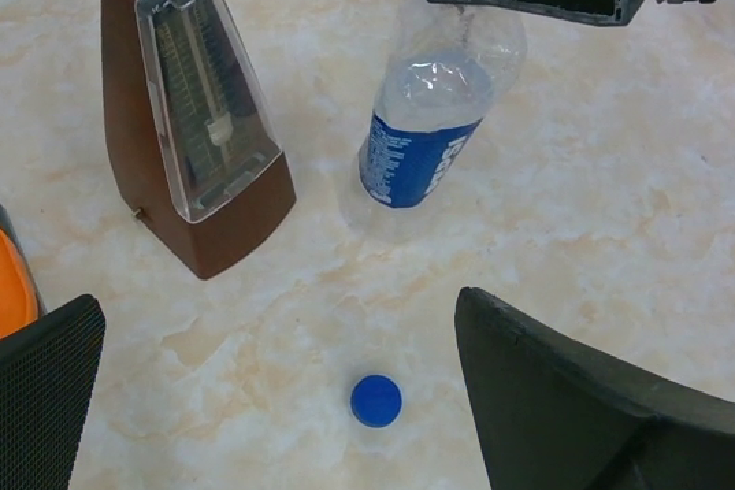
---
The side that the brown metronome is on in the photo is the left.
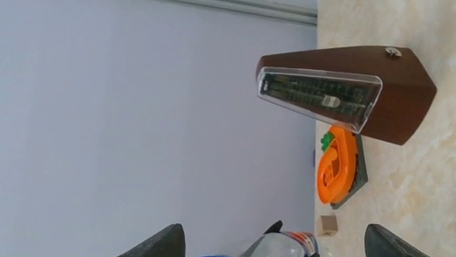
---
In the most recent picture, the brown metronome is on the right.
